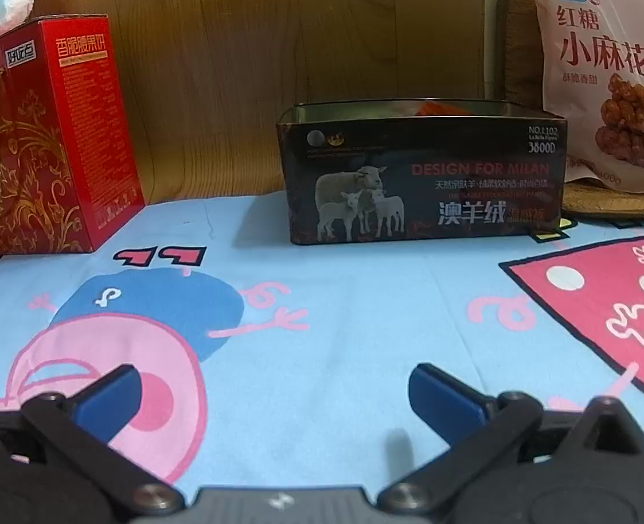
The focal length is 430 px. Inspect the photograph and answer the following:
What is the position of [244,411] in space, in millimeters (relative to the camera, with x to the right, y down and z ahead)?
(-33, 65, 174)

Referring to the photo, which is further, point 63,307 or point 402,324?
point 63,307

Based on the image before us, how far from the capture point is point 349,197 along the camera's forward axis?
11.38 inches

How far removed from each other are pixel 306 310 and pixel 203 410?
0.275 ft

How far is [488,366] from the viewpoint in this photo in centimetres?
18.6

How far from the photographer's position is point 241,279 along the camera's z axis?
0.27 meters

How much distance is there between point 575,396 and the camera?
0.16 m

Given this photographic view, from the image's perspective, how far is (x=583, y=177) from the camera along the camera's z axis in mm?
361

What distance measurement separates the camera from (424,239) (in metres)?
0.30

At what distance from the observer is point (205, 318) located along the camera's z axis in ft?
0.77

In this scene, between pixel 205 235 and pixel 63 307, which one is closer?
pixel 63 307

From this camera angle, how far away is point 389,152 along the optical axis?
274mm

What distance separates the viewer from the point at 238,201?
0.39 meters

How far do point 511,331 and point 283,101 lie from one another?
315mm

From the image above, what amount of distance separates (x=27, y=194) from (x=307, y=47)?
11.62 inches

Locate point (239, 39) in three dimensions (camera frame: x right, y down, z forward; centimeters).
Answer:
(-7.6, -21.6, 37.0)

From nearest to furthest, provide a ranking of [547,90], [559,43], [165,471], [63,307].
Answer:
[165,471], [63,307], [559,43], [547,90]

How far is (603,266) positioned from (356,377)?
195 millimetres

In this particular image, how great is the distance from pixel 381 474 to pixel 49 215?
1.099ft

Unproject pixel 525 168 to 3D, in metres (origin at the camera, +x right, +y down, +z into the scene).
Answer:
(0.145, -0.066, 0.274)

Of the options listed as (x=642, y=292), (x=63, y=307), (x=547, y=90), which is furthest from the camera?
(x=547, y=90)

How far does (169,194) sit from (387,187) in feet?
0.85

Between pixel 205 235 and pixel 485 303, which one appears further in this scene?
pixel 205 235
